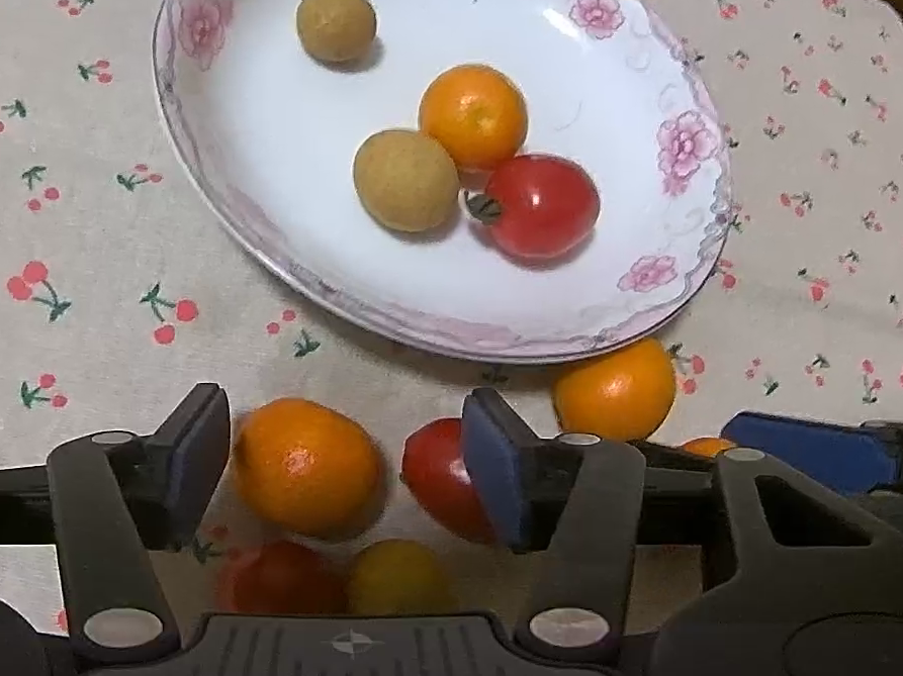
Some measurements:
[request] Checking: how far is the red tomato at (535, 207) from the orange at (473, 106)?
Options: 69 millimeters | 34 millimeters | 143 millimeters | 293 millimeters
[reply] 34 millimeters
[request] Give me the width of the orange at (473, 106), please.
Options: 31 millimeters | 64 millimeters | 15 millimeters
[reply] 31 millimeters
